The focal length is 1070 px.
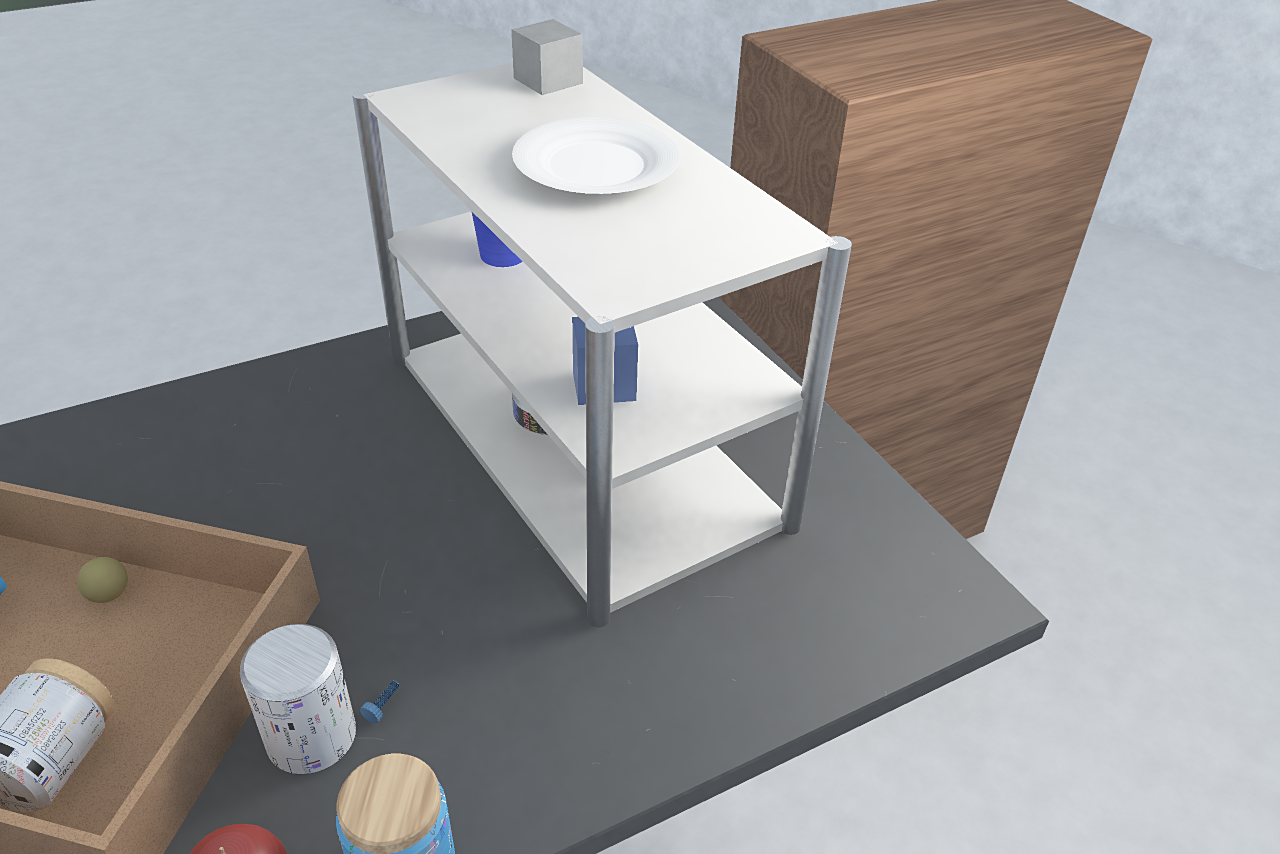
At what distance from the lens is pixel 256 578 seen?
3.305 ft

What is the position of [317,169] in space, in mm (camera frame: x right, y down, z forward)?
(-1025, -818, 3393)

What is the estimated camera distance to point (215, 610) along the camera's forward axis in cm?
100.4

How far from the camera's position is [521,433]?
119.3 cm

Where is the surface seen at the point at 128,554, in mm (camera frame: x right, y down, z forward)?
(-495, 123, 1034)

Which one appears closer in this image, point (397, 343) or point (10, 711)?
point (10, 711)

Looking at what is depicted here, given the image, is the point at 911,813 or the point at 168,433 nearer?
the point at 168,433

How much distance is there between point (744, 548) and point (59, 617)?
0.655 metres

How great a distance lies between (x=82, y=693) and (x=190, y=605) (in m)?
0.161

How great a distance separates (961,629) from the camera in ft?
3.332

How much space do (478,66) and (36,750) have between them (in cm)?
362.0

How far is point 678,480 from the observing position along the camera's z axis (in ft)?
3.749

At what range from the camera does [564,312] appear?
1.088m

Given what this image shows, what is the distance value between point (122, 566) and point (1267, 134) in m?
3.041

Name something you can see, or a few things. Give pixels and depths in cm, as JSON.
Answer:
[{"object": "jar", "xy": [47, 730], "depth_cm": 82.3}, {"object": "bolt", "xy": [374, 709], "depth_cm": 90.9}]

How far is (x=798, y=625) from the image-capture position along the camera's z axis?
1.014 metres

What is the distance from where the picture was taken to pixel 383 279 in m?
1.220

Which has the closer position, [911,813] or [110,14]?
[911,813]
